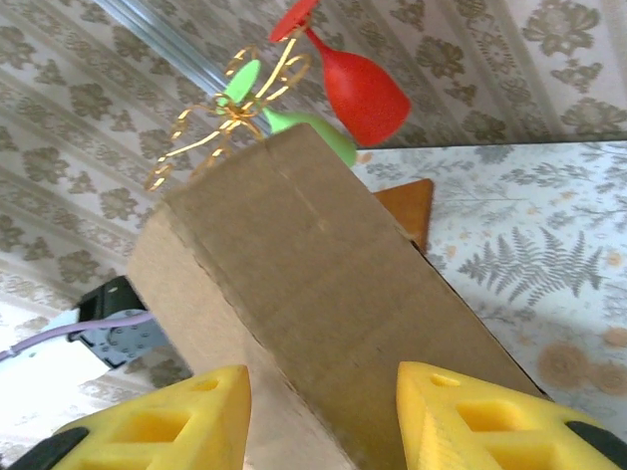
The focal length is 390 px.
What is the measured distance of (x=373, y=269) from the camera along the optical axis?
106 mm

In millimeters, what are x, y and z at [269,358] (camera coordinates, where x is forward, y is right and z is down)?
(89, -10, 28)

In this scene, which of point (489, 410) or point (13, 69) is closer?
point (489, 410)

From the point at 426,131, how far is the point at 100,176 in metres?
0.61

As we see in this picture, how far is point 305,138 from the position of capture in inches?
4.37

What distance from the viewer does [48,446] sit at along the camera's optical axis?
60 millimetres

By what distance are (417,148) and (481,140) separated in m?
0.12

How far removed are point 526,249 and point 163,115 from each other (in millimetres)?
704

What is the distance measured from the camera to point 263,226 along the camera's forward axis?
9.7 centimetres

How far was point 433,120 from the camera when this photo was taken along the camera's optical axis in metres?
0.61

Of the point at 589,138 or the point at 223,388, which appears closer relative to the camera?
the point at 223,388

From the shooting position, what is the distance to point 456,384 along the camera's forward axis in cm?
7.6

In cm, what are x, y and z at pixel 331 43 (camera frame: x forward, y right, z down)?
(56.4, 2.6, -28.0)

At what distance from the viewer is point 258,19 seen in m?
0.59

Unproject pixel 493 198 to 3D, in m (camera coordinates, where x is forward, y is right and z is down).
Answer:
(0.521, 0.244, -0.049)

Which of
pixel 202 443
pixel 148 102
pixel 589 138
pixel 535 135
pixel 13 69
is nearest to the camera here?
pixel 202 443

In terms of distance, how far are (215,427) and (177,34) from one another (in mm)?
833

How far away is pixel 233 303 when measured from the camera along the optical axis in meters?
0.09

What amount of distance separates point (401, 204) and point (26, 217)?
0.65 meters

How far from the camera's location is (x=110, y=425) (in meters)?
0.07

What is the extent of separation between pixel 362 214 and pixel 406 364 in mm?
42

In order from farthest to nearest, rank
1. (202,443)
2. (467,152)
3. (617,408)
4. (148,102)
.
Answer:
(148,102), (467,152), (617,408), (202,443)

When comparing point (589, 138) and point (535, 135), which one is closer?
point (589, 138)
